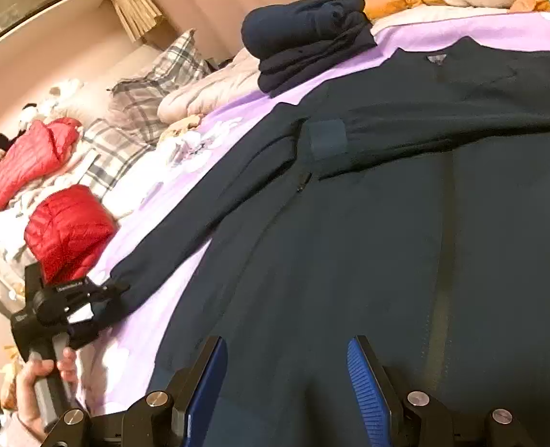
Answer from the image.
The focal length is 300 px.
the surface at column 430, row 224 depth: 19.2 cm
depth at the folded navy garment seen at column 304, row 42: 60.0 cm
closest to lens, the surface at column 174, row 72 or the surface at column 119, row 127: The surface at column 119, row 127
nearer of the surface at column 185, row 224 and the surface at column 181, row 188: The surface at column 185, row 224
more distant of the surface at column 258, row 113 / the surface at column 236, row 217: The surface at column 258, row 113
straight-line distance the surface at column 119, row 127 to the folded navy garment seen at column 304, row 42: 73.8 cm
